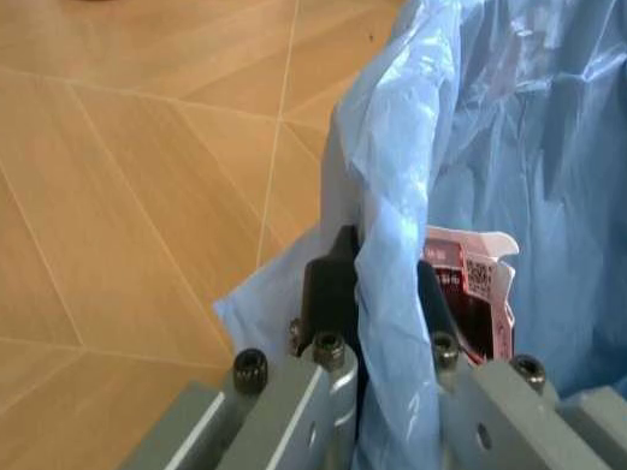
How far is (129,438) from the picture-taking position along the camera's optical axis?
0.464 metres

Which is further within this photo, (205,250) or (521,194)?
(205,250)

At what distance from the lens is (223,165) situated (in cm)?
68.9

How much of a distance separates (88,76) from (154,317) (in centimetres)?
43.7

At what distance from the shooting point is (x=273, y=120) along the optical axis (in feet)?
2.492

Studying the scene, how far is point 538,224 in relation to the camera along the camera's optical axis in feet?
0.589

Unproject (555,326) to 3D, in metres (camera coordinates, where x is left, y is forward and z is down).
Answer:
(-0.123, 0.190, 0.035)

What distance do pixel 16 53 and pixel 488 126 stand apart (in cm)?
91.0

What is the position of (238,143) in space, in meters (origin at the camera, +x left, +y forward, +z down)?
(0.134, 0.720, -0.124)

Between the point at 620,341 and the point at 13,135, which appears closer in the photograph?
the point at 620,341

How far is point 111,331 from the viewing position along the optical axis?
0.525 m

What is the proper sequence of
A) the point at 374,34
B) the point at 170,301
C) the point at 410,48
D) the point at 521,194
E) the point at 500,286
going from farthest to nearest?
1. the point at 374,34
2. the point at 170,301
3. the point at 521,194
4. the point at 500,286
5. the point at 410,48

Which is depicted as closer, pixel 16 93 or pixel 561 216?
pixel 561 216

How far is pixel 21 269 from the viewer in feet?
1.819

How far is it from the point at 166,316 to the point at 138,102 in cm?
35.8

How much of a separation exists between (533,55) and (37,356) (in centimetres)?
58.0

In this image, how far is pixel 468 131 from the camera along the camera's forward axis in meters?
0.168

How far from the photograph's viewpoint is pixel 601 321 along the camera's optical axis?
185mm

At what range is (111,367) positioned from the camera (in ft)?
1.646

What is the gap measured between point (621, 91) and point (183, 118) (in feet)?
2.289

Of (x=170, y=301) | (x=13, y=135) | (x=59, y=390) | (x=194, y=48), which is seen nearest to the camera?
(x=59, y=390)

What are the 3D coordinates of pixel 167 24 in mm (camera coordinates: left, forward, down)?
(316, 874, -344)

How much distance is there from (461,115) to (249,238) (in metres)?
0.486
